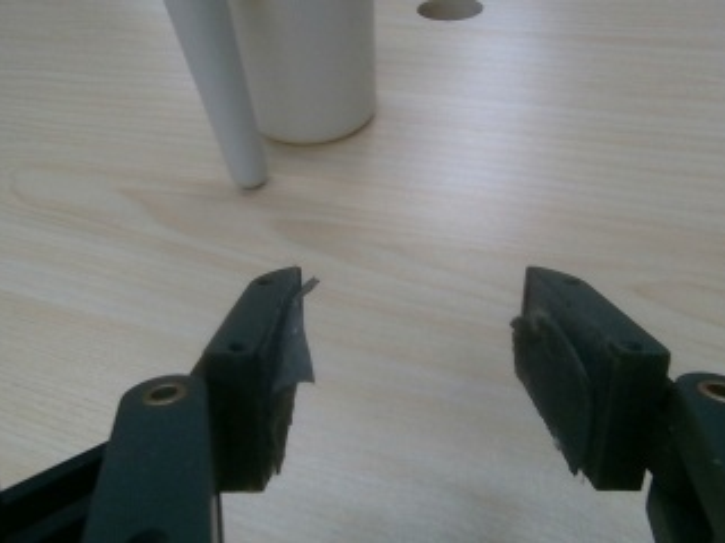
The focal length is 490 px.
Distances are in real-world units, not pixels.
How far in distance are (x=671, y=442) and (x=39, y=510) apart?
83 mm

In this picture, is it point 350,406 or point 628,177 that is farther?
point 628,177

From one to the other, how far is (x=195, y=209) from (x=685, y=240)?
0.671ft

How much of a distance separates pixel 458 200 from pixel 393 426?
10.8 cm

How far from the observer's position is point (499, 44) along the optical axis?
321 mm

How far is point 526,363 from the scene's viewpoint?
0.322ft

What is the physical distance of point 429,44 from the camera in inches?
12.98

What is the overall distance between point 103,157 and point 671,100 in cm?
30.2

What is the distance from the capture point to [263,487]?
0.244 feet

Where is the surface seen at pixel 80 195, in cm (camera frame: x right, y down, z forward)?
(-13.8, -3.7, 24.1)

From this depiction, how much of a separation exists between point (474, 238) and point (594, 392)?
12.8 centimetres

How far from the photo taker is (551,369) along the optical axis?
87mm

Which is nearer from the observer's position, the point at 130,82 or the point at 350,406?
the point at 350,406

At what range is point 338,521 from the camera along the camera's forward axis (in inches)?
5.13

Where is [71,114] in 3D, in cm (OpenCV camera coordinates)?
(-17.7, -9.6, 29.9)

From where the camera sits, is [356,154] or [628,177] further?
[356,154]

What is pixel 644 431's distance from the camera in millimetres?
72

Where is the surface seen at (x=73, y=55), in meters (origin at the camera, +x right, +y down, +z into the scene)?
(-0.213, -0.160, 0.362)

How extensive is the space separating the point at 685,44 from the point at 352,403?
1.017ft

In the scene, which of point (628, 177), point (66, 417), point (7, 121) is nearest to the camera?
point (66, 417)

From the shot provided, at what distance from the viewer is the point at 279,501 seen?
13.5cm

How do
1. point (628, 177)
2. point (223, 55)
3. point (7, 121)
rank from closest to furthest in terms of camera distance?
point (223, 55) < point (628, 177) < point (7, 121)

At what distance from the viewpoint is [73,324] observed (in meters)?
0.18
